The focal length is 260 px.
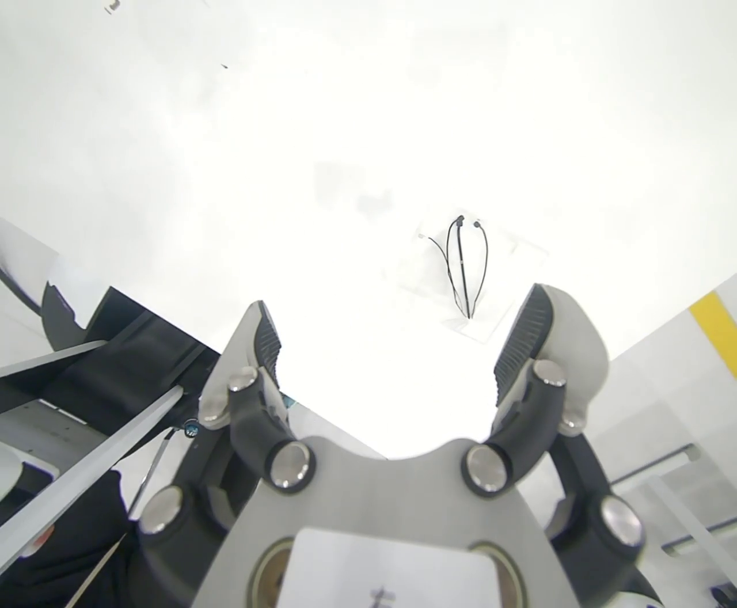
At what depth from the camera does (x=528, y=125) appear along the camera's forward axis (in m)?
0.203

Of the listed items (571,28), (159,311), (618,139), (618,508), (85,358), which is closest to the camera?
(618,508)

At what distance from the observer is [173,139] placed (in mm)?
208

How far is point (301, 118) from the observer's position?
203 millimetres

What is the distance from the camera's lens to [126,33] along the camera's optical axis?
184 mm

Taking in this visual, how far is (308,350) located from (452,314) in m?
0.158

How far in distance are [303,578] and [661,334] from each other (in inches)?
57.18

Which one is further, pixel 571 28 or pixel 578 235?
pixel 578 235

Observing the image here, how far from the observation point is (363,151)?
211 millimetres

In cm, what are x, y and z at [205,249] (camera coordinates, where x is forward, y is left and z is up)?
(24.0, 17.3, 3.3)

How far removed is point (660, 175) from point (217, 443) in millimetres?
338

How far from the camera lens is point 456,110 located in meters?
0.200

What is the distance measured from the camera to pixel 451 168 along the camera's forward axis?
0.215m

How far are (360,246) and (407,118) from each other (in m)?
0.111

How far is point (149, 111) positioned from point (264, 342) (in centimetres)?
23.4

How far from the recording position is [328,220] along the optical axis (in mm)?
230

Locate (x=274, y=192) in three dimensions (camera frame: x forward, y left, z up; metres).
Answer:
(0.222, 0.100, 0.080)

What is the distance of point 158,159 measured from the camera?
214 mm

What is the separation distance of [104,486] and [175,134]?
816 millimetres

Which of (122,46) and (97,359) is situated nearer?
(122,46)

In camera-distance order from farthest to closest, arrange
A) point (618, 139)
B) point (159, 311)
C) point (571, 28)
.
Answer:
point (159, 311) > point (618, 139) > point (571, 28)

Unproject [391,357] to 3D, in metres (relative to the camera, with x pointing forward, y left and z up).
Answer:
(0.280, -0.001, -0.080)
